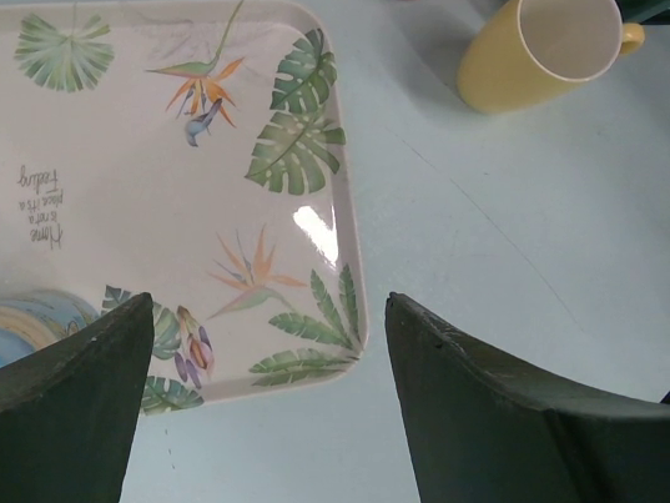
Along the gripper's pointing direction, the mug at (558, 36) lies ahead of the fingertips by 11.2 in.
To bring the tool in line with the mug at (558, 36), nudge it right.
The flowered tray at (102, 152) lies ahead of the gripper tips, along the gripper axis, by 8.1 in.
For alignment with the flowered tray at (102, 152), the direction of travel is left.
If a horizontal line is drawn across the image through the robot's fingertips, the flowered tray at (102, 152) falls above it.
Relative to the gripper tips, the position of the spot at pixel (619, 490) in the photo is lower.
